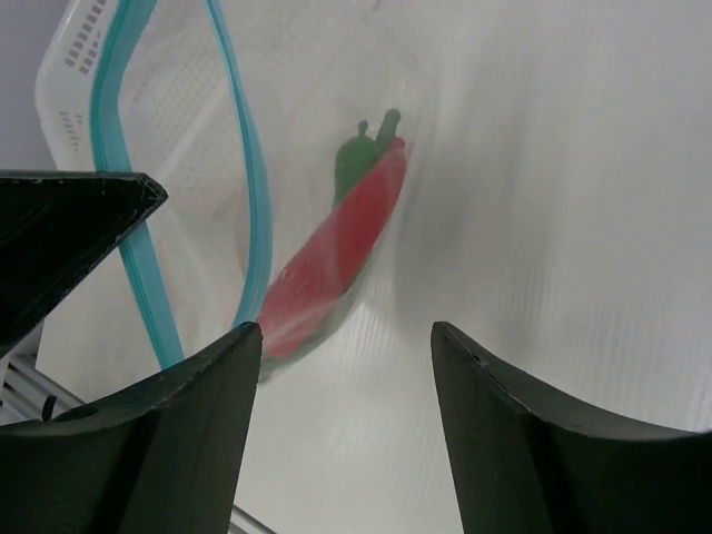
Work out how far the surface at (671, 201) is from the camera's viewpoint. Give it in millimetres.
About 246 millimetres
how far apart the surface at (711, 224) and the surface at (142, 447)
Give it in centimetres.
About 28.9 centimetres
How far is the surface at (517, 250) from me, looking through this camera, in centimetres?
About 28.8 centimetres
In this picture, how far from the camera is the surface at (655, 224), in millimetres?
About 249 millimetres
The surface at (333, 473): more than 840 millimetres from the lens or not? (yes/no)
No
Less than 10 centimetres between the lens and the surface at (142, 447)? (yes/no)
Yes
